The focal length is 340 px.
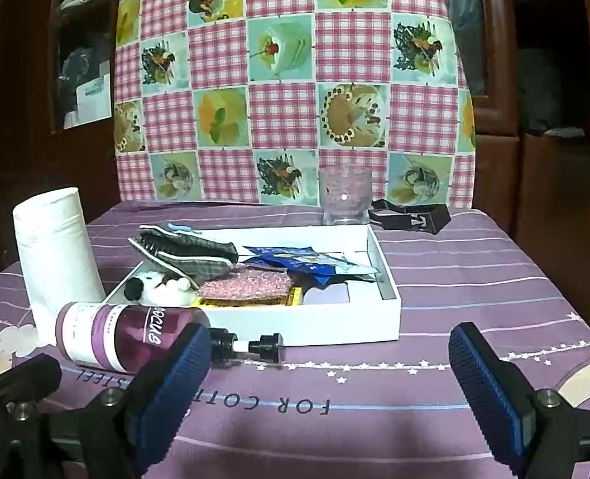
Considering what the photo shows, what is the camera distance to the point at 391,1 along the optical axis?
43.5cm

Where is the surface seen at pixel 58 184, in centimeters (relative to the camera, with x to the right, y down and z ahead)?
(-69.4, -15.5, 81.6)

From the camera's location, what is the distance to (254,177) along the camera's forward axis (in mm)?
667

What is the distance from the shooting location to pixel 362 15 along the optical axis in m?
0.461

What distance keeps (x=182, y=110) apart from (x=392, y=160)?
42.4 centimetres

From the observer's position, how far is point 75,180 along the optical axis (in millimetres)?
795

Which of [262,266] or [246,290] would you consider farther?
[262,266]

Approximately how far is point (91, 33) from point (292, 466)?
106.9cm

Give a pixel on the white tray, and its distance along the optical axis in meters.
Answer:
[377,309], 0.261 meters

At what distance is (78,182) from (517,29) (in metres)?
1.087

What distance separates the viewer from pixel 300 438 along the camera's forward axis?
18.9cm

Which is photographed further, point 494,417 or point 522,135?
point 522,135

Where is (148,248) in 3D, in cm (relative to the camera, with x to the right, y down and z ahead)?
(-14.9, 1.0, 32.7)

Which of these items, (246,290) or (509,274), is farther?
(509,274)

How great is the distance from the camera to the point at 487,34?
48.0 centimetres

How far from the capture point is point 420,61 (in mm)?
483

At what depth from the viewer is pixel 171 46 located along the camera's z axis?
0.572 m

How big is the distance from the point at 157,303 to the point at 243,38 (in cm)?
47.4
